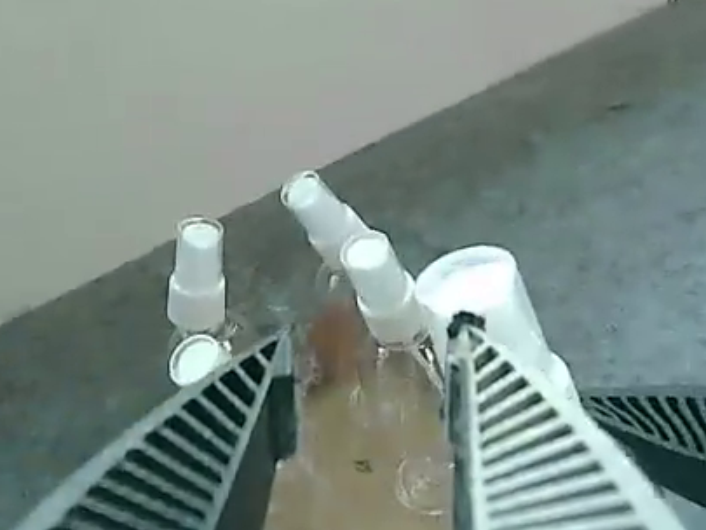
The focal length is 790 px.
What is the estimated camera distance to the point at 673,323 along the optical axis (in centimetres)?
39.3

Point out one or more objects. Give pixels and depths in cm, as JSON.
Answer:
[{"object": "box", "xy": [353, 513], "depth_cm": 34.4}]

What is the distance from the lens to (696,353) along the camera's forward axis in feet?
1.242

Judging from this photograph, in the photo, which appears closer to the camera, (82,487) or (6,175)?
(82,487)

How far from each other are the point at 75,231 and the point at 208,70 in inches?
5.22

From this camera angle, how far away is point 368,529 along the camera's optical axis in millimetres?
337

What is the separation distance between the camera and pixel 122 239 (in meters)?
0.516

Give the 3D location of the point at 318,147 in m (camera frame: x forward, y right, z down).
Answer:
(0.567, -0.025, -0.085)

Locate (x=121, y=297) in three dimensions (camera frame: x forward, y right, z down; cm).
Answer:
(47.7, -14.2, 2.0)

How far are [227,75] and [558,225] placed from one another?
8.89 inches

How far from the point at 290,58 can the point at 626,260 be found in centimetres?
24.8

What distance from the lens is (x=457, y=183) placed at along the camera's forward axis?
0.504 meters

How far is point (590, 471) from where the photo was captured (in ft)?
0.313

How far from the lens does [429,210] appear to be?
0.488m

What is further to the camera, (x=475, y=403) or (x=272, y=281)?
(x=272, y=281)

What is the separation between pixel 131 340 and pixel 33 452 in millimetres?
79

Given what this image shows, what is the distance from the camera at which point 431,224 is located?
477 millimetres

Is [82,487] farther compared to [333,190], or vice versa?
[333,190]
